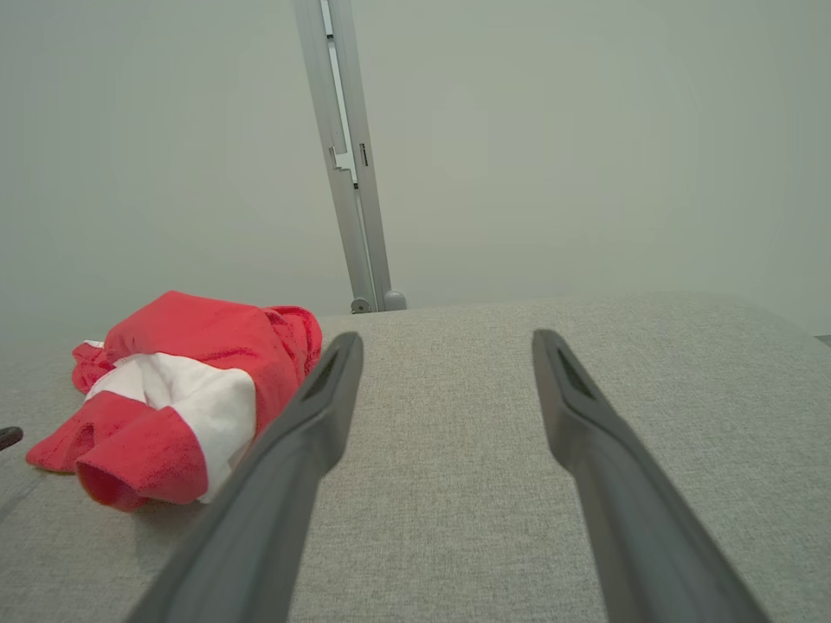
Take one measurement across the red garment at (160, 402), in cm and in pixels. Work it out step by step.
True size ≈ 13.2 cm
Opposite edges: (93, 496), (234, 302)
Size in the image = √((234 - 93)² + (496 - 302)²) = 240 px
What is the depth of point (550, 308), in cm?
42.2
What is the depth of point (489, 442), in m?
0.268
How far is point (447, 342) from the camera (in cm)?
37.7
